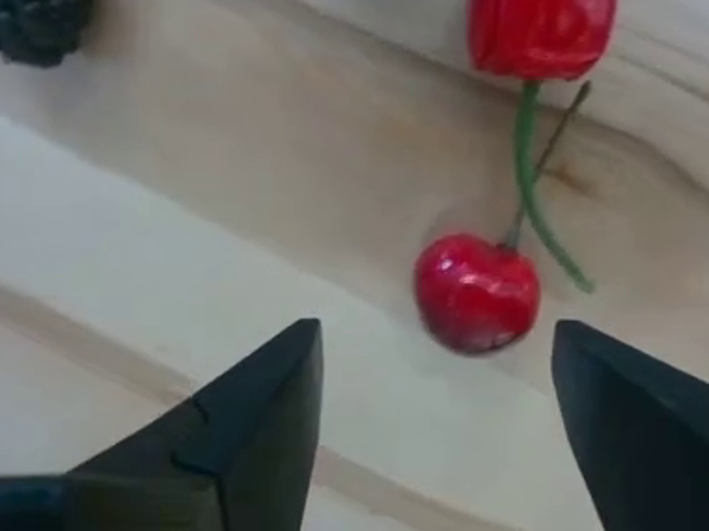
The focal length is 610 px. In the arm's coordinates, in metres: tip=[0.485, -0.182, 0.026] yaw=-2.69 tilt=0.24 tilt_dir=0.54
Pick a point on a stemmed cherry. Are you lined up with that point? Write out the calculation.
Stemmed cherry: at (478, 289)
Spot straight below the gripper: (460, 332)
Gap right in the picture ≈ 0.003 m
Gap up in the picture ≈ 0.010 m
Picture right, in the arm's axes = (cos(yaw), sin(yaw)) = (cos(-2.69), sin(-2.69)) = (-0.900, -0.436)
Picture up, in the arm's axes = (-sin(yaw), cos(yaw)) = (0.436, -0.900)
Move = gap right · picture right + gap up · picture up = 0.003 · (-0.900, -0.436) + 0.010 · (0.436, -0.900) = (0.002, -0.010) m
New position = tip + move = (0.485, -0.182) + (0.002, -0.010) = (0.487, -0.192) m
Length of the move = √(0.002² + (-0.010)²) = 0.010 m
Lined up (within 0.02 m)? 0.010 < 0.02, so yes
